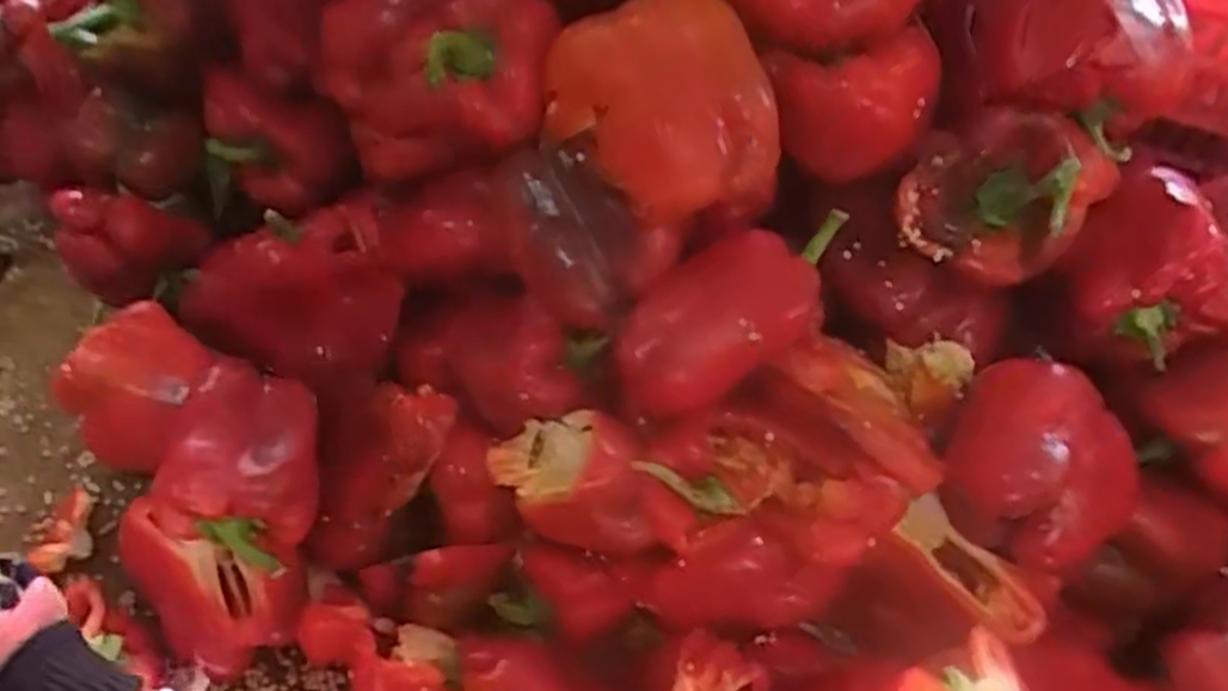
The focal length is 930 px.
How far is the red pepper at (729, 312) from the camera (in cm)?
50.2
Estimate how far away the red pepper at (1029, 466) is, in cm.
48.0
